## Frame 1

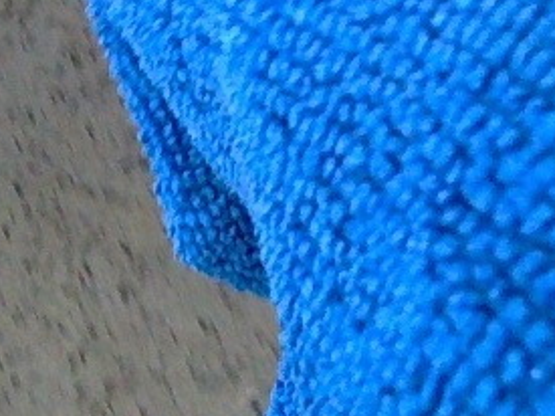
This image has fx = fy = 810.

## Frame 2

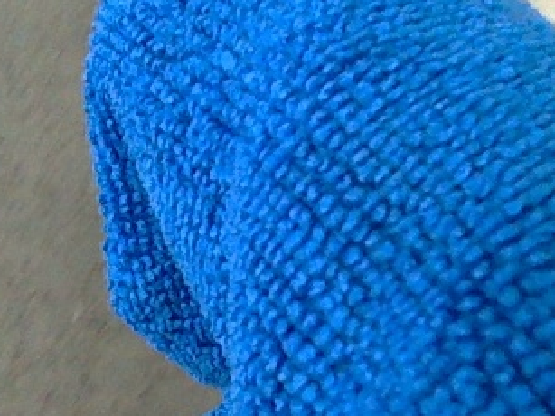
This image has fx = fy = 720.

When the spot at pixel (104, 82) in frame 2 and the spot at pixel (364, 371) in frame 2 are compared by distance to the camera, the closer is the spot at pixel (364, 371) in frame 2.
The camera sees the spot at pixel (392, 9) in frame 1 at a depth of 2.3in.
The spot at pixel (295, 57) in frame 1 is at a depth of 2.5in.
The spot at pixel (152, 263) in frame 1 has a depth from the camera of 6.4in.
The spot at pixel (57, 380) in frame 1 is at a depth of 6.6in.
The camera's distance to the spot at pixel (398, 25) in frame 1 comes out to 2.3in.
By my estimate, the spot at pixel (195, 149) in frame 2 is 3.2in from the camera.
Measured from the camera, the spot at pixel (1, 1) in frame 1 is 6.6in away.
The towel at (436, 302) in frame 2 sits 2.4in from the camera.
